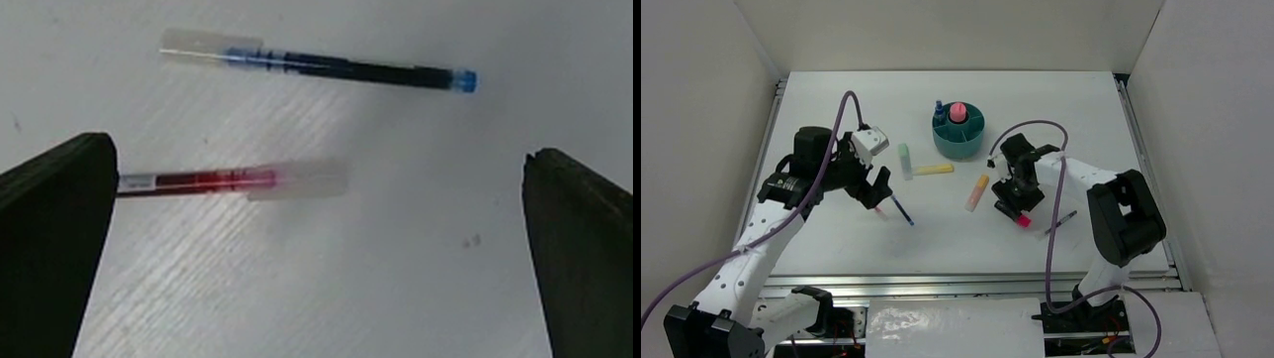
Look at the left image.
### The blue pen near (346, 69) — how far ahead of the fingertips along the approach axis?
approximately 5.3 inches

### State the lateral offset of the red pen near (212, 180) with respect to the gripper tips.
left 2.1 inches

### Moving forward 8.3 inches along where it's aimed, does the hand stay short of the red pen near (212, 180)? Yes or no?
no

